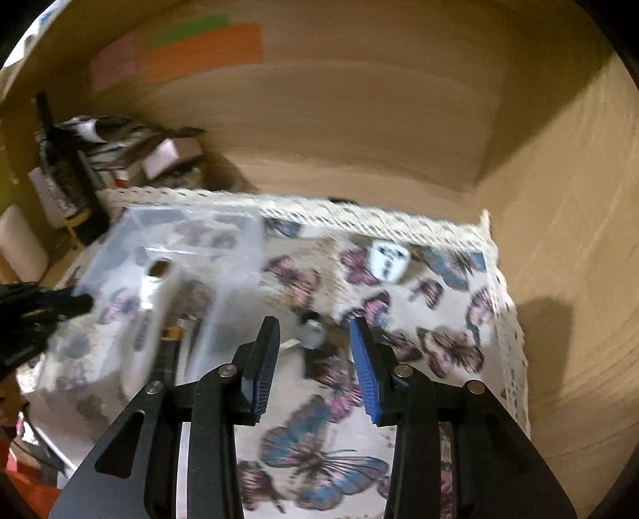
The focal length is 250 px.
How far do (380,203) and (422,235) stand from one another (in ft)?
0.321

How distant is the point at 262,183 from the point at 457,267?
29.0cm

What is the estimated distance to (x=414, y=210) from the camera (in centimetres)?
33.5

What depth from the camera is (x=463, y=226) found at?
0.848 feet

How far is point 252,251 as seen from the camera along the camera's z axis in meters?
0.256

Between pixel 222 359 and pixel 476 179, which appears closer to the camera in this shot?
pixel 222 359

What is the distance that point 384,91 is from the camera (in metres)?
0.228

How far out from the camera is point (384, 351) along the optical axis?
90 millimetres

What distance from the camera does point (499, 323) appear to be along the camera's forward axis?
18.5 cm

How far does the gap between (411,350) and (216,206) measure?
10.33 inches

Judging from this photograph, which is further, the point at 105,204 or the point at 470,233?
the point at 105,204

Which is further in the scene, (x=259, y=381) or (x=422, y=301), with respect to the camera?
(x=422, y=301)

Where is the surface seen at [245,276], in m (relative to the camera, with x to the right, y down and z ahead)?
(-0.066, 0.011, 0.236)

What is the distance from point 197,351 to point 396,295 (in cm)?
18.6

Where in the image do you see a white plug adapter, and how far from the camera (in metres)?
[387, 258], 0.217 metres

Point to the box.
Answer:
(180, 256)

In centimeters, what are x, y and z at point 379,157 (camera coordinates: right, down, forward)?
(8.7, -14.2, 29.5)

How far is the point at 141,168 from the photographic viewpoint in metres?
0.279

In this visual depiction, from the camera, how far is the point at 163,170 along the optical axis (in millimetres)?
282
